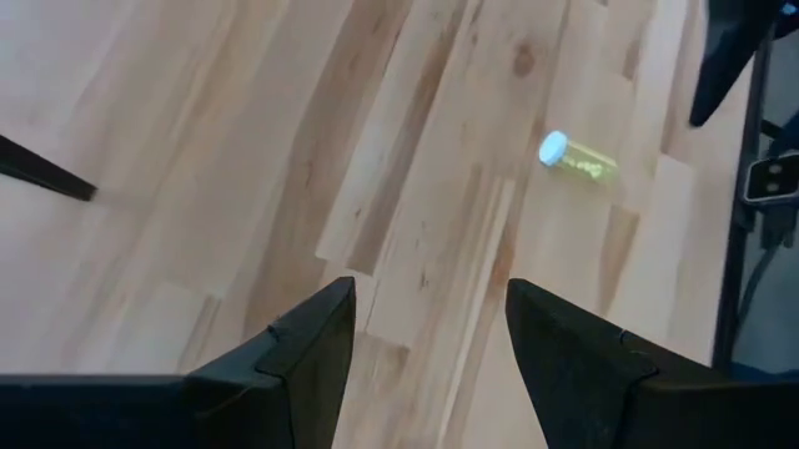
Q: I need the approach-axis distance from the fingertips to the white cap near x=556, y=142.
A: Close to 23.4 centimetres.
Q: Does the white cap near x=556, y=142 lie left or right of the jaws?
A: I'm going with right.
